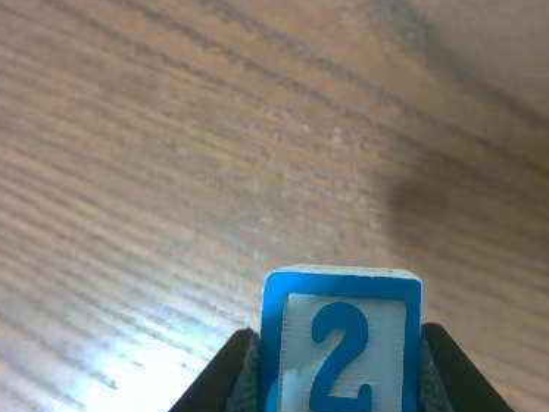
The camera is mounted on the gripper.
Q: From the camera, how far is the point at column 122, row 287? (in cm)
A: Approx. 18.5 cm
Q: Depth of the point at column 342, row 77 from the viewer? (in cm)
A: Approx. 17.3 cm
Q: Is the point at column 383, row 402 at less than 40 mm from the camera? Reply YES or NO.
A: NO
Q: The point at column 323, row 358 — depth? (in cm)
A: Approx. 8.5 cm
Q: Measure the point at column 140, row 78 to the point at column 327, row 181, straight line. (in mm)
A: Approx. 83 mm
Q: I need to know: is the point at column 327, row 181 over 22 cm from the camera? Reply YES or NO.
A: NO
